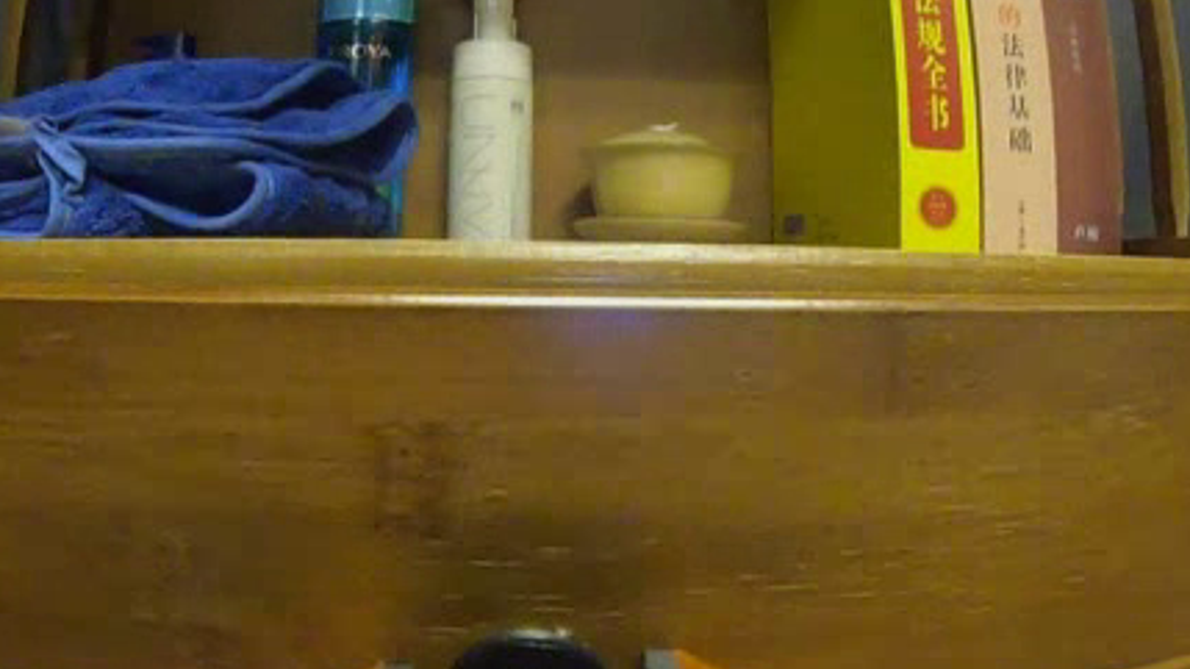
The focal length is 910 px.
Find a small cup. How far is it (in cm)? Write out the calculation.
Position in the image: (661, 173)
Opposite edges: (592, 172), (730, 172)
Apparent span = 730 - 592 = 138 px
Real span ~ 6.6 cm
Distance from the camera = focal length * real span / apparent span = 910 * 6.6 / 138 = 43.5 cm
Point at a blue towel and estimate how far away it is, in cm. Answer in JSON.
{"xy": [192, 145], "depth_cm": 23.7}
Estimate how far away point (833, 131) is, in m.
0.402
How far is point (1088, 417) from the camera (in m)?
0.135
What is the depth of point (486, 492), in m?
0.133
